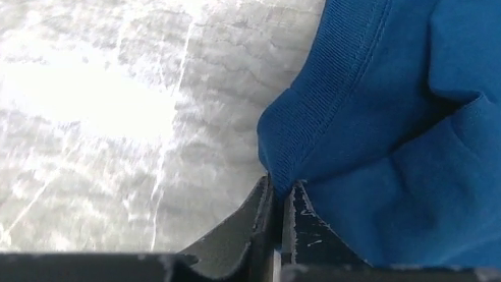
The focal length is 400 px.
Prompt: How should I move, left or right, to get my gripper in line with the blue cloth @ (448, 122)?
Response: right

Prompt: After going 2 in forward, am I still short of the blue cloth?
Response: no

